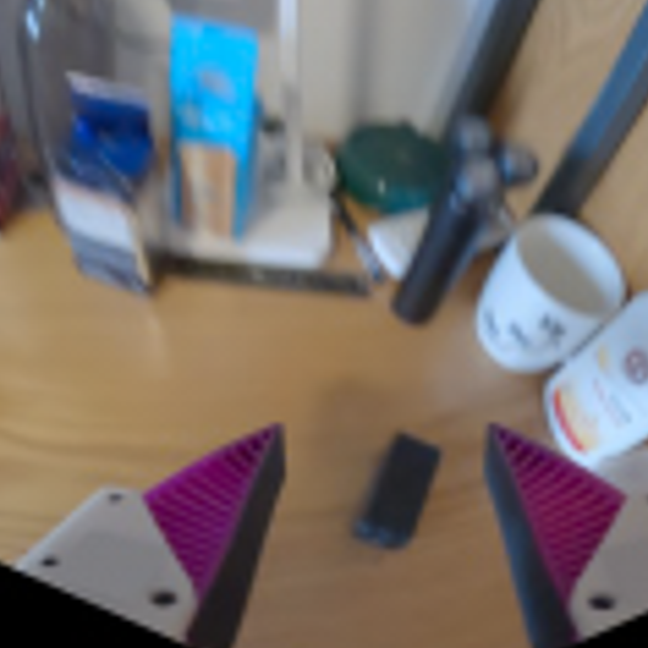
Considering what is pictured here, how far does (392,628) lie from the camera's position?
0.803 feet

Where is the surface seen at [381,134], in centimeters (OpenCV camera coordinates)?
(5.5, -18.5, 44.4)

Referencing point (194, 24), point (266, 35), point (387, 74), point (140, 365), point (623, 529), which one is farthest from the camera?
point (387, 74)

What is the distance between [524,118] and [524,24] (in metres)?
0.10

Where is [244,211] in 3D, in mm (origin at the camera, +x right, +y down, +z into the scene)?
(-58, -78, 333)

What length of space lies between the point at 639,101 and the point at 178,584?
360 mm

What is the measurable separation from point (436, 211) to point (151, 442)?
233 millimetres

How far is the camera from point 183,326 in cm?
33.6

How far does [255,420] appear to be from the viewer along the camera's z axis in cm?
30.9

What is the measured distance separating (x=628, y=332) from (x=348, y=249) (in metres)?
0.23

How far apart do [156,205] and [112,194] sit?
42 mm

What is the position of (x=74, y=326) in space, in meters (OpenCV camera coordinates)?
(-0.183, 0.009, 0.318)

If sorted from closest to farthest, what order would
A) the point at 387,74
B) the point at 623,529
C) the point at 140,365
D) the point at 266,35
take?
the point at 623,529, the point at 140,365, the point at 266,35, the point at 387,74

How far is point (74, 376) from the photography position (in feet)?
0.98

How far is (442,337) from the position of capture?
14.53 inches

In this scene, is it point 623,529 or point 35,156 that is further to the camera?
point 35,156

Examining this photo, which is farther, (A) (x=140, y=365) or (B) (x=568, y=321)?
(A) (x=140, y=365)

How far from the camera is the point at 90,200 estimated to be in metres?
0.27

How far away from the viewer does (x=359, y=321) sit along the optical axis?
365mm

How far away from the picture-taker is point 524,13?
0.36 m

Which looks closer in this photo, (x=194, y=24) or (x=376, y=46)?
(x=194, y=24)

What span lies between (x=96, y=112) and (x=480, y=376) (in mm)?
328

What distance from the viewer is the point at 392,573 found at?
266mm
